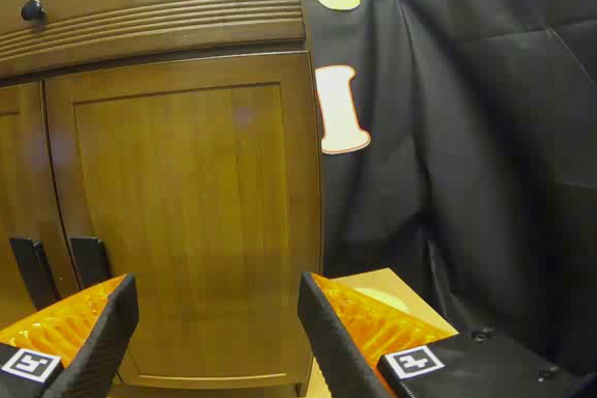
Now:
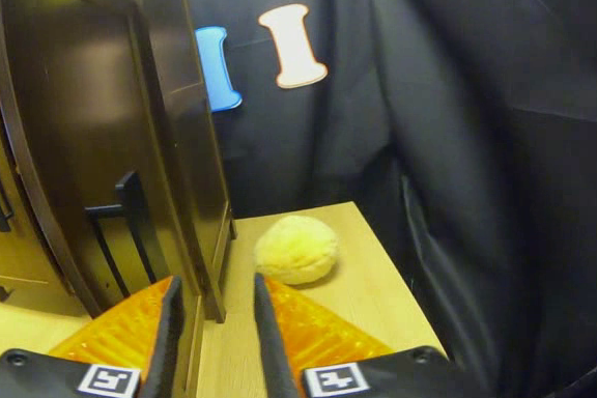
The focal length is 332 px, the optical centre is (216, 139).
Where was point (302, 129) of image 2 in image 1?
[339, 194]
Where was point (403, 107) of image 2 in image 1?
[441, 176]
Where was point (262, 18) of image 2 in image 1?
[315, 75]
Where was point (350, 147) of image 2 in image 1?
[380, 214]
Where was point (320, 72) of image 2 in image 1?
[364, 139]
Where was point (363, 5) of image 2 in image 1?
[405, 71]
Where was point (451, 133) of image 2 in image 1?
[488, 202]
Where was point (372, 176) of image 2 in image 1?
[397, 242]
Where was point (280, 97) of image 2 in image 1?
[317, 159]
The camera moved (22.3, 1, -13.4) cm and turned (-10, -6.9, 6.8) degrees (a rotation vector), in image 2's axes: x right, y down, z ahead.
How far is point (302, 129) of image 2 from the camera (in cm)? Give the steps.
In image 1: (339, 194)
Lens distortion: too large to triangulate
Depth by eye ≈ 111.0 cm
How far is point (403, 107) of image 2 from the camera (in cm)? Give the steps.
In image 1: (441, 176)
Lens distortion: too large to triangulate
Depth by eye ≈ 90.6 cm
